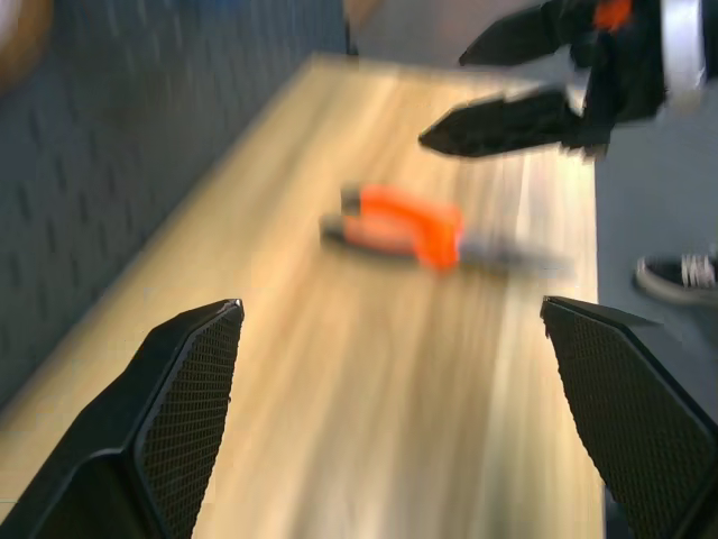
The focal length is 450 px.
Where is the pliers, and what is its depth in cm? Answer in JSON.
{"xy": [385, 221], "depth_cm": 30.8}
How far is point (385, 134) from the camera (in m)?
0.38
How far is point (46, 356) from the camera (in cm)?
25.7
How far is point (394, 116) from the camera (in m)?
0.40
